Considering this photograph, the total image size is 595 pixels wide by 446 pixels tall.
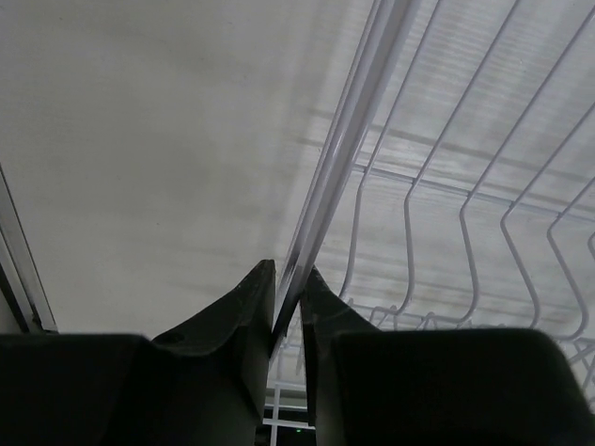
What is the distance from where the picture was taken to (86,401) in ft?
0.100

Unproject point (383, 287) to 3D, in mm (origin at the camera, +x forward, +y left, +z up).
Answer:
(284, -66, -50)

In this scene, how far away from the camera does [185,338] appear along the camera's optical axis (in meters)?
0.073

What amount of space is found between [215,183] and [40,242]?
0.440 ft

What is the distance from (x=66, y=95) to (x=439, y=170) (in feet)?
0.679

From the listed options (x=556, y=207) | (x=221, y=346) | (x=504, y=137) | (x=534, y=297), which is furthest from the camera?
(x=534, y=297)

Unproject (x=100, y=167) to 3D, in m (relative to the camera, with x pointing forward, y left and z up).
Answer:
(0.212, 0.114, 0.032)

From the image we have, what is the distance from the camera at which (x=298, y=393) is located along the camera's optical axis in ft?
1.287

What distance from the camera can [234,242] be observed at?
0.251 m

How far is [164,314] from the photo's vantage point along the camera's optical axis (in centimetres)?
30.1

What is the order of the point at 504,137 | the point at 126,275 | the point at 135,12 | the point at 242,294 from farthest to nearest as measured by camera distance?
the point at 126,275 > the point at 504,137 > the point at 135,12 > the point at 242,294

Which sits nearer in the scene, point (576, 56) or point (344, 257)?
point (576, 56)

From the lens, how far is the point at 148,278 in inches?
10.72

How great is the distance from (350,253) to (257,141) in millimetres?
104

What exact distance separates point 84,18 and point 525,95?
0.217 meters

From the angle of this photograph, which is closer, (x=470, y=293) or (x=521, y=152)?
(x=521, y=152)

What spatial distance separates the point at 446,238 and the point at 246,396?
204mm

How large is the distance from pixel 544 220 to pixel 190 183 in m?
0.232

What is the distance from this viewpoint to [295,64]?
7.02 inches

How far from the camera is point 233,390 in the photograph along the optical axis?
0.234 ft

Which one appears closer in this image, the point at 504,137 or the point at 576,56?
the point at 576,56

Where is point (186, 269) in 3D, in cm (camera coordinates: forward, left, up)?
(26.7, 8.1, -3.4)

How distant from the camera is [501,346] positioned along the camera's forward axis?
3.3 centimetres
